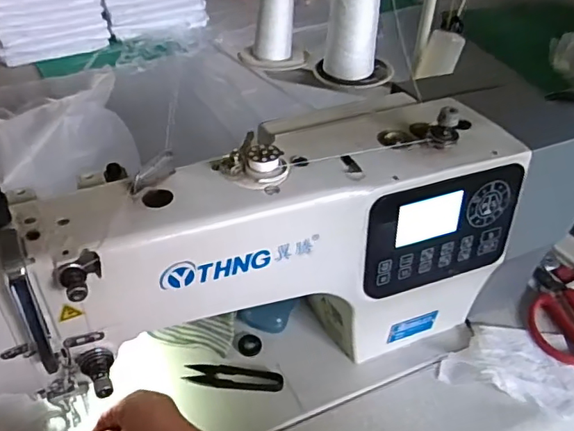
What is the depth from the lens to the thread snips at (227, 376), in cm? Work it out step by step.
Opposite edges: (183, 376), (283, 385)
Actual size across the view ~ 10.0 cm
Size in the image = sqrt((283 - 183)**2 + (385 - 376)**2) = 100 px
Focal length ~ 530 px
Depth = focal length * actual size / size in the image = 530 * 10.0 / 100 = 53.0 cm
